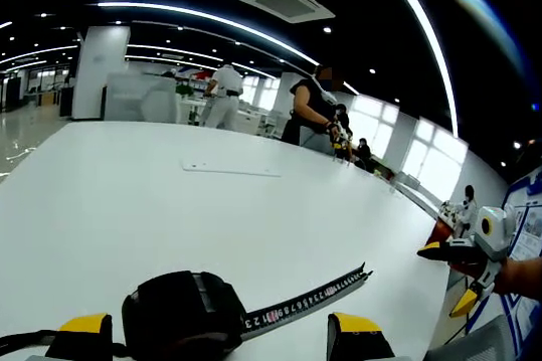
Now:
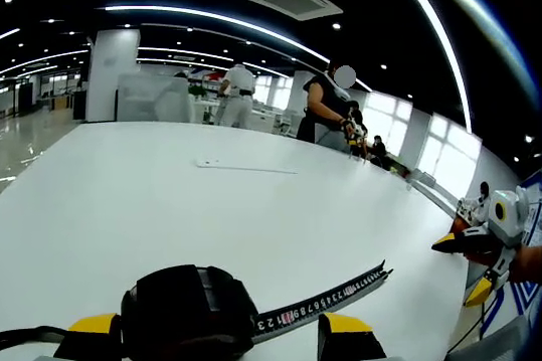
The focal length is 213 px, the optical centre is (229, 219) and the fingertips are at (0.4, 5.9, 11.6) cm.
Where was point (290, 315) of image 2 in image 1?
[274, 314]
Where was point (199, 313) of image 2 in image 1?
[196, 314]
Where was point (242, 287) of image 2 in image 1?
[232, 289]
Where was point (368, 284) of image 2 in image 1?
[348, 284]
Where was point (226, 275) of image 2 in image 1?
[218, 279]
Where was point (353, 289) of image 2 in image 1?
[334, 289]
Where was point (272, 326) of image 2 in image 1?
[258, 324]
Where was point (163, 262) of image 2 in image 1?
[157, 265]
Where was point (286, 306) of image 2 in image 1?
[270, 305]
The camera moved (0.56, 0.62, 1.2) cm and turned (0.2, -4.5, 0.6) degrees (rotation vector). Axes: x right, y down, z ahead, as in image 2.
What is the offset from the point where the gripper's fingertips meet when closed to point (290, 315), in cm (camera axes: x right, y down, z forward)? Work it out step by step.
In image 1: (274, 314)
Lens distortion: too large to triangulate
Depth by eye ~ 18.4 cm
Right of the camera ~ 5.9 cm
Down from the camera ~ 9.2 cm
From the fingertips = (right, down, depth) - fingertips = (5.9, 9.2, 18.4) - (0.4, 5.9, 11.6) = (5.5, 3.3, 6.8) cm
Between the fingers? no
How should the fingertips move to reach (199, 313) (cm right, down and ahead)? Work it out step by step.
In image 1: (196, 314)
Lens distortion: small
Corrected for the turn = (196, 314) rotated by (-0.2, 4.5, -0.6) degrees = (214, 314)
Disparity in x = 214 - 199 = 15 px
Pixels from centre = 214 - 229 = -15 px
Depth = (focal length * move right - pixels from centre * move ahead) / disparity = (213 * 0.56 - (-15) * 1.2) / 15 = (119.28 - (-18)) / 15 = 137.28 / 15 = 9.2 cm
Right of the camera ~ -1.4 cm
Down from the camera ~ 4.4 cm
From the fingertips = (right, down, depth) - fingertips = (-1.4, 4.4, 9.2) - (0.4, 5.9, 11.6) = (-1.8, -1.5, -2.4) cm
Between the fingers? maybe
